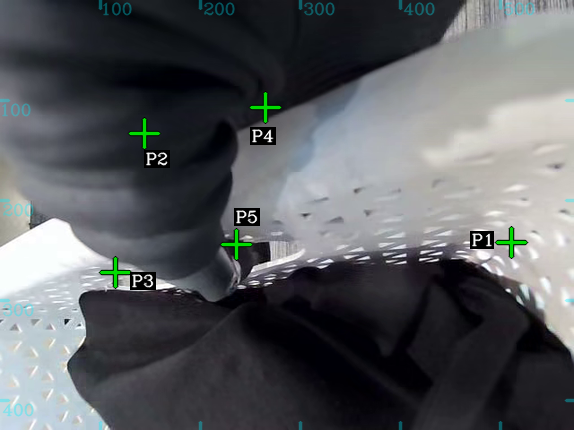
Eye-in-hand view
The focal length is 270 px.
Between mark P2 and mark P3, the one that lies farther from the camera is mark P3.
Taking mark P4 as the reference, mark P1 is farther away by 5.5 centimeters.
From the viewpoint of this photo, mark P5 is 10.8 centimeters away.
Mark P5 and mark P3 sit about 6.1 centimeters from each other.
